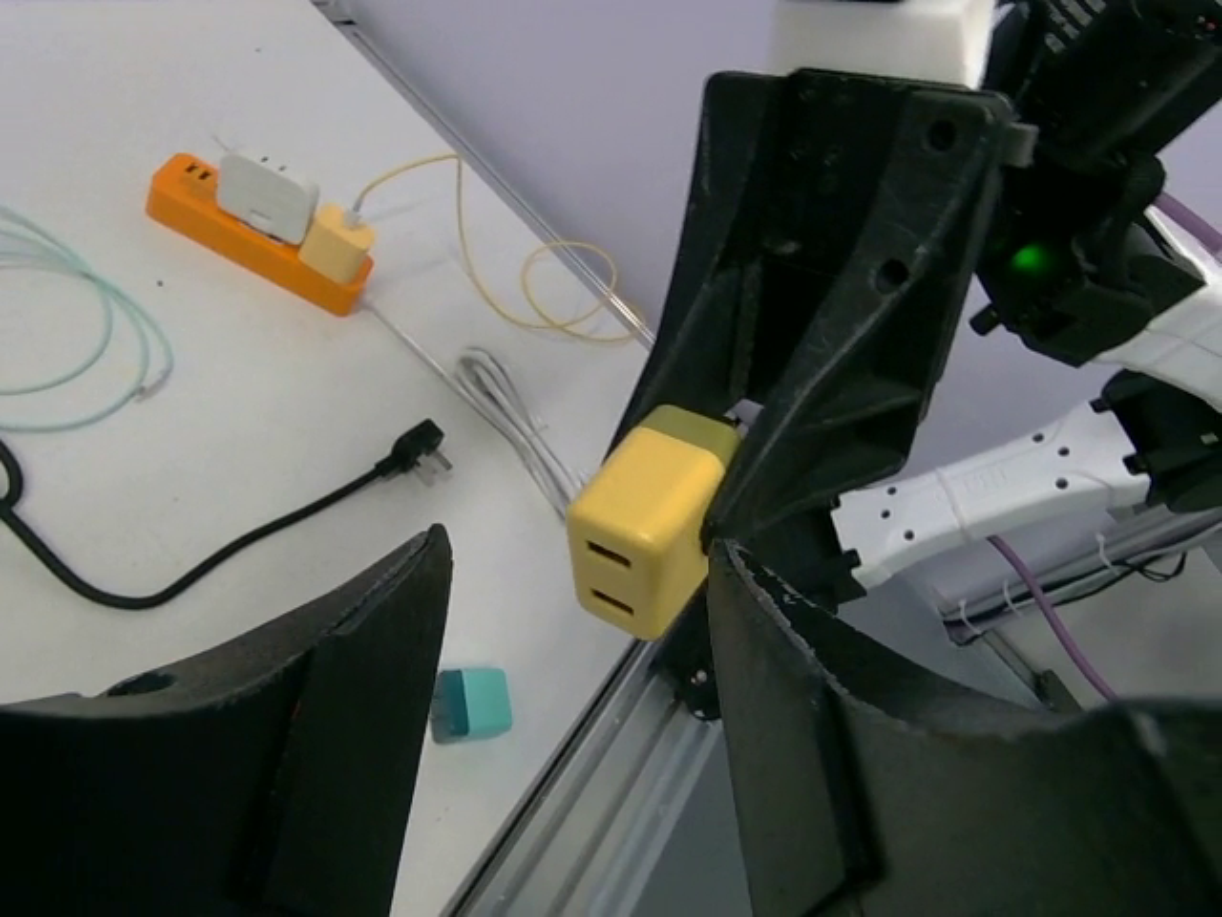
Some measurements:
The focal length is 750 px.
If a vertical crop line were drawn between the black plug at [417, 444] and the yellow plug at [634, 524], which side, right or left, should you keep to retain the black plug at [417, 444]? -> left
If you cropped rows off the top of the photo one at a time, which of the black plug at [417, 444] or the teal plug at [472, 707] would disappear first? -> the black plug
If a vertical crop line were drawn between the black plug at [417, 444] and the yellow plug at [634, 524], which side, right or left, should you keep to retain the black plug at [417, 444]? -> left
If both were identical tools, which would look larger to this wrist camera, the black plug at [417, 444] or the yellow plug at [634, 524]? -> the yellow plug
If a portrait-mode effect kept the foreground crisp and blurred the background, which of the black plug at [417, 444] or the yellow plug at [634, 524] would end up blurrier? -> the black plug
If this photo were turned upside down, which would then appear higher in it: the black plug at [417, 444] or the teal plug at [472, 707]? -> the teal plug
